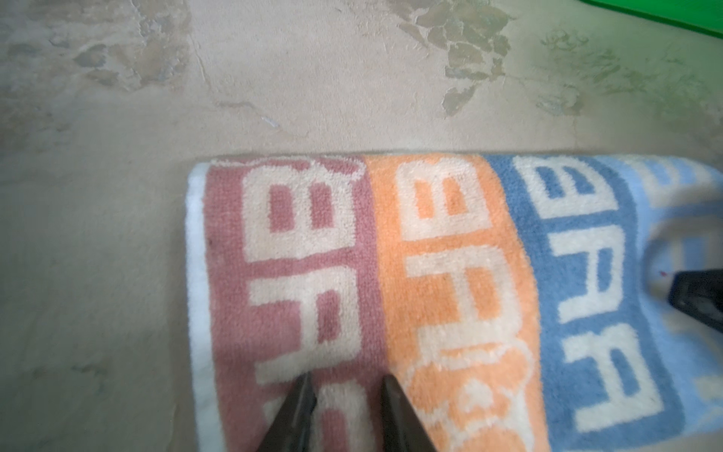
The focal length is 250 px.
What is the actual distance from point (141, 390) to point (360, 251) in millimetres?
94

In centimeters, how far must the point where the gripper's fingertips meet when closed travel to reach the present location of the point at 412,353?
2.6

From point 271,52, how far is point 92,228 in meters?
0.119

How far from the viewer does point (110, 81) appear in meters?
0.122

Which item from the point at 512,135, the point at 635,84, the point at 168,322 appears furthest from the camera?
the point at 635,84

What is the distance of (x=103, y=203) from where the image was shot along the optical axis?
4.23 inches

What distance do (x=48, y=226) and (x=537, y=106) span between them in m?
0.276

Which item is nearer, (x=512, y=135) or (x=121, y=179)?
(x=121, y=179)

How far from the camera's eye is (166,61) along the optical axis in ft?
0.430

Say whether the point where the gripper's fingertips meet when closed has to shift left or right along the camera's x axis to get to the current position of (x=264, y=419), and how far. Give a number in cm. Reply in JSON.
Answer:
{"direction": "left", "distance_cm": 2.8}

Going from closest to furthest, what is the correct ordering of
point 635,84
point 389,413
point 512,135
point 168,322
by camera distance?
point 389,413
point 168,322
point 512,135
point 635,84

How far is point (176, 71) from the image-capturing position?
131 mm

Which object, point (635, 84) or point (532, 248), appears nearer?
point (532, 248)

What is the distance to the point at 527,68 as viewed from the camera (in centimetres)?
18.6

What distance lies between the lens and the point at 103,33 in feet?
0.422

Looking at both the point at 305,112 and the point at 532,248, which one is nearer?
the point at 532,248

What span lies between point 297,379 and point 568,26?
1.021 feet

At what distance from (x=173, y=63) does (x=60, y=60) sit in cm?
4.8

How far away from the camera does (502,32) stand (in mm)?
192

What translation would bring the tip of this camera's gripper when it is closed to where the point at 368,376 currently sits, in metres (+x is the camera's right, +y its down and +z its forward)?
(0.009, 0.004, -0.001)

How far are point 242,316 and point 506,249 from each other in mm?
108

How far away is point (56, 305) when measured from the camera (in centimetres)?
9.5

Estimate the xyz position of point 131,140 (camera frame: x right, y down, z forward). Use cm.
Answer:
(-10.0, -3.4, 11.7)

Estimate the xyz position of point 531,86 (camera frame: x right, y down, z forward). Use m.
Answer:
(0.133, -0.089, 0.182)

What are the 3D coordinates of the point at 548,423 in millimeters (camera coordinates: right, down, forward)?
(81, 77, 101)

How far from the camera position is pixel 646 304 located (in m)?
0.117

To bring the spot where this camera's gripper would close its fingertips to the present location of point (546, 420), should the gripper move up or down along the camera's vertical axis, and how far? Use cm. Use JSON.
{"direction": "down", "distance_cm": 2.5}
